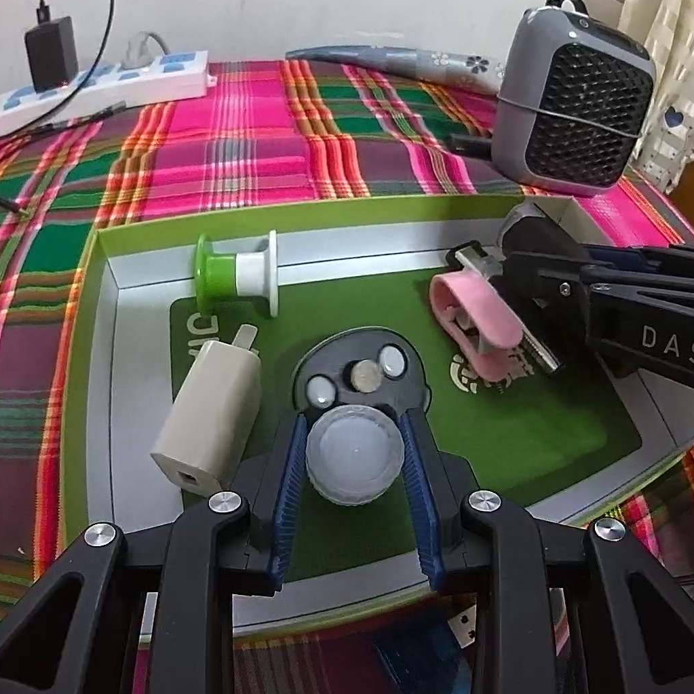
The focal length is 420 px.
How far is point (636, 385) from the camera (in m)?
0.167
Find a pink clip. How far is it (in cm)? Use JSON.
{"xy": [460, 298], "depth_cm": 15.7}
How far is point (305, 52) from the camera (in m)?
0.389
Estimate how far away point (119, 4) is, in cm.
35.1
